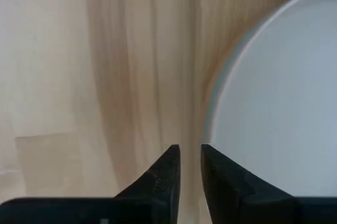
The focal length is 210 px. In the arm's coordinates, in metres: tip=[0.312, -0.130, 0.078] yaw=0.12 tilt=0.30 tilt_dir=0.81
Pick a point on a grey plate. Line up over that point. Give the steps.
Grey plate: at (305, 95)
Going straight down, the gripper lands at: (160, 118)
Offset right in the image: about 0.133 m
Offset up in the image: about 0.021 m
Image right, in the arm's axes = (cos(yaw), sin(yaw)) = (cos(0.12), sin(0.12)) = (0.993, 0.120)
Image up, in the arm's axes = (-sin(yaw), cos(yaw)) = (-0.120, 0.993)
Move = offset right * image right + offset up * image up = 0.133 * (0.993, 0.120) + 0.021 * (-0.120, 0.993) = (0.130, 0.037) m
Goal = tip + move = (0.312, -0.130) + (0.130, 0.037) = (0.442, -0.093) m
Distance to move = sqrt(0.130^2 + 0.037^2) = 0.135 m
Lined up to begin with (within 0.02 m)? 0.135 >= 0.02, so no
